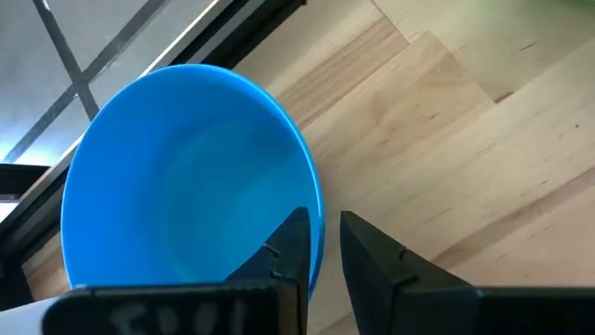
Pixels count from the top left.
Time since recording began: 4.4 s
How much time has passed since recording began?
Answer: 4.4 seconds have passed since recording began.
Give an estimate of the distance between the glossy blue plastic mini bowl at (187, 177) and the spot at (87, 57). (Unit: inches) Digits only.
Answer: 58.0
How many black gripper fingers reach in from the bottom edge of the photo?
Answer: Two fingers
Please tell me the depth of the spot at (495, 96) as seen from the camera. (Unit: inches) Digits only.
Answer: 4.7
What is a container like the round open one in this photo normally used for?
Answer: It is normally used for holding food, drink or small items.
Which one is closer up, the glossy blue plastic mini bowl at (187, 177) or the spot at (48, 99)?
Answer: glossy blue plastic mini bowl at (187, 177)
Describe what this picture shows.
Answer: A glossy blue, bowl-like container sits on a light wooden surface beside a dark-framed edge, with two black gripper fingers in the foreground.
